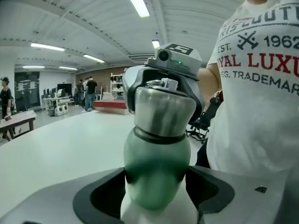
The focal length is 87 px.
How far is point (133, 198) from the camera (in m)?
0.10
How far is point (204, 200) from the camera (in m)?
0.06
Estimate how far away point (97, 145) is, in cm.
21.2
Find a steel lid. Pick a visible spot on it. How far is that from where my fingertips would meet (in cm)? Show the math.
Where the fingertips would meet: pixel (160, 165), depth ≈ 11.0 cm
Steel lid: pixel (162, 108), depth ≈ 6.7 cm
Forward = object depth − fingertip depth = 6.7 − 11.0 = -4.3 cm
Right of the fingertips ≈ -0.2 cm
Down from the fingertips ≈ -6.6 cm
Straight-line distance = √(forward² + right² + down²) = √((-4.3)² + (-0.2)² + (-6.6)²) = 7.9 cm
